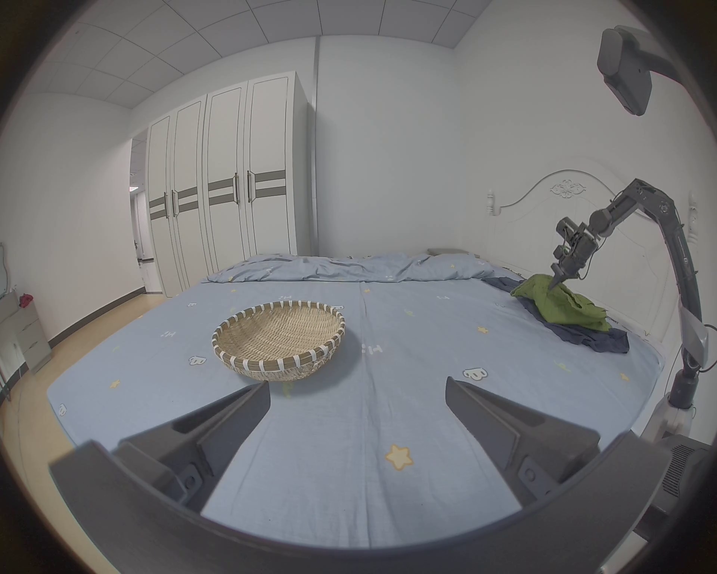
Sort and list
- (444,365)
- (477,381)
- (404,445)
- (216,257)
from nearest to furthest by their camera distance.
(404,445) → (477,381) → (444,365) → (216,257)

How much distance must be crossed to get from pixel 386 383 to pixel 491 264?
1313mm

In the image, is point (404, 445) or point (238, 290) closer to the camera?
point (404, 445)

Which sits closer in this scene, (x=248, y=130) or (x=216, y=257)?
(x=248, y=130)

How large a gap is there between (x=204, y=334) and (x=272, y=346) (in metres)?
0.247

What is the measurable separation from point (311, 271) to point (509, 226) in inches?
53.35

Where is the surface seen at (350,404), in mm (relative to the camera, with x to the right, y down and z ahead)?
(-12, 192, 288)

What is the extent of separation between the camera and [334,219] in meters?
1.827

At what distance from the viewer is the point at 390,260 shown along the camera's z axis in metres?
1.070

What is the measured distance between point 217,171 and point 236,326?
1.481 meters

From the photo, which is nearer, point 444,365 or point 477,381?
point 477,381

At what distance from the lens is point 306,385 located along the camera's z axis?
1.067ft

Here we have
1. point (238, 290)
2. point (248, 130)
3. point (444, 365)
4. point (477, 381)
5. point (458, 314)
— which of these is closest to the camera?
point (477, 381)

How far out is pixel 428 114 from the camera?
1.463 m

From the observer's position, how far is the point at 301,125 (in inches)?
51.60

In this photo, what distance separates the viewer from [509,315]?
55.6cm

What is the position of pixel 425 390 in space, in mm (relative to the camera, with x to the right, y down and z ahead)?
(120, 185, 312)

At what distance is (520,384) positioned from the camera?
0.288m

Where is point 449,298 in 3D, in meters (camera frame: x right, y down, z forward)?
(0.353, 0.041, 0.711)

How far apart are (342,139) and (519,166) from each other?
150.4 centimetres

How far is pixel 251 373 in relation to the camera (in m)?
0.266

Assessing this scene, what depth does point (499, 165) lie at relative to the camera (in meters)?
1.126

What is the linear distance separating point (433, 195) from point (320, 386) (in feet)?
6.558
